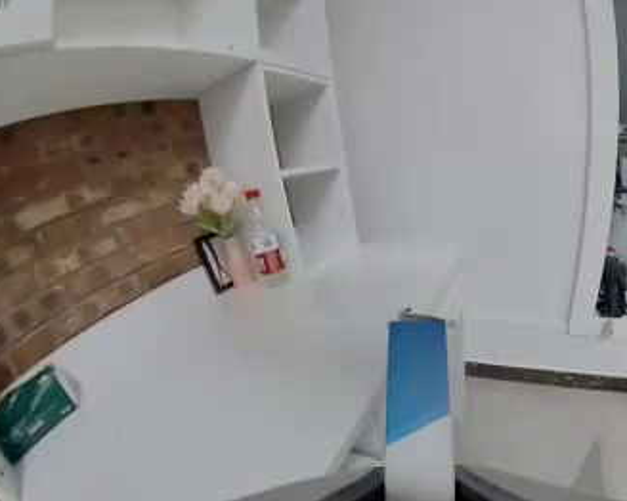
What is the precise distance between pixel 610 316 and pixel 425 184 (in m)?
0.921

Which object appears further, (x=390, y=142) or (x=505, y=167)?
(x=390, y=142)

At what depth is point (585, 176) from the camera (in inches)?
27.55

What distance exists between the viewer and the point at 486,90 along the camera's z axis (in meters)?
0.847

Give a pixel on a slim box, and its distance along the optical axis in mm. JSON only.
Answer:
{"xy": [419, 402], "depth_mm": 81}

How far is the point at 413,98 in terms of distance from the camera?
3.312ft

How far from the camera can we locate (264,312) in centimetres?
60.8

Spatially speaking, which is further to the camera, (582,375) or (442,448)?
(582,375)

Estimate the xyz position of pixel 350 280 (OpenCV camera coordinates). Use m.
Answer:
(0.084, 0.067, 0.666)

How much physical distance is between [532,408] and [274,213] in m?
1.234

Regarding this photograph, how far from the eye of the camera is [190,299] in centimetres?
76.5

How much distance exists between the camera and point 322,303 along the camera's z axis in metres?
0.579

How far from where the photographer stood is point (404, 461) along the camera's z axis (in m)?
0.072

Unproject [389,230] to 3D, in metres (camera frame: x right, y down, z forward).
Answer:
(0.314, -0.092, 1.217)

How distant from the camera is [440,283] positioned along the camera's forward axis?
0.537 meters

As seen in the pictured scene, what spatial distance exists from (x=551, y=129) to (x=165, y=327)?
1.267m

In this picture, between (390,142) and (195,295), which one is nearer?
(195,295)

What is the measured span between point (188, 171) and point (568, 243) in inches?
49.97
